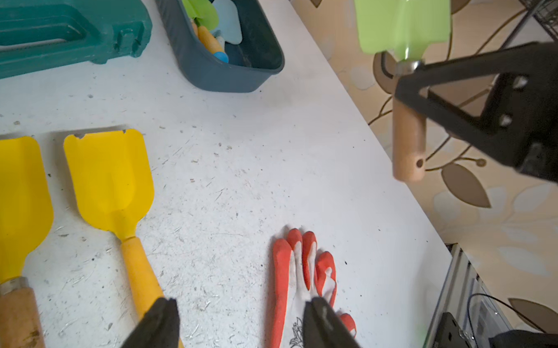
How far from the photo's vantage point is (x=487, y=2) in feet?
1.805

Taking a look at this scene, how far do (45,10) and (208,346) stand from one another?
329mm

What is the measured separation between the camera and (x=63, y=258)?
207 millimetres

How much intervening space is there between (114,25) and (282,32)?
414 mm

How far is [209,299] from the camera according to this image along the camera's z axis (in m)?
0.273

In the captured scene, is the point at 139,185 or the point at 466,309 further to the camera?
the point at 466,309

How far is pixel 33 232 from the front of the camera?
192 millimetres

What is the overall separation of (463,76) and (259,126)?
0.909ft

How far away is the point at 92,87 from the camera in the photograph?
0.890 feet

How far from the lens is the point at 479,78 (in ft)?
0.645

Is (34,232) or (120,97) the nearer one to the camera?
(34,232)

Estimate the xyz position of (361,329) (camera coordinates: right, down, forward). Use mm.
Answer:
(104, 188, 393)

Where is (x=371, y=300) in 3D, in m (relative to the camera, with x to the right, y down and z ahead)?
(0.128, 0.167, 0.430)

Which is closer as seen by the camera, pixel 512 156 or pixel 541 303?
pixel 512 156

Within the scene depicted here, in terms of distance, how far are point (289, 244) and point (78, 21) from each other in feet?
1.057

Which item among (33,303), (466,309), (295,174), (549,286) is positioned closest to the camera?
(33,303)

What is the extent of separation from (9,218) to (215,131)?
0.751 feet

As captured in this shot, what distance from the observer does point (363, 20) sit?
0.726ft

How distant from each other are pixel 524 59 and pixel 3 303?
346 millimetres

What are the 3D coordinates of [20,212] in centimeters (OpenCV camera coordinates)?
(-20.0, 2.8, 19.0)

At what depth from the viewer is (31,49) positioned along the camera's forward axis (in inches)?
8.26

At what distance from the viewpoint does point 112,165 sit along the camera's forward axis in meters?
0.242

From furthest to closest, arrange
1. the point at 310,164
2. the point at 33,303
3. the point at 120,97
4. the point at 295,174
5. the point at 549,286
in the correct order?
1. the point at 549,286
2. the point at 310,164
3. the point at 295,174
4. the point at 120,97
5. the point at 33,303
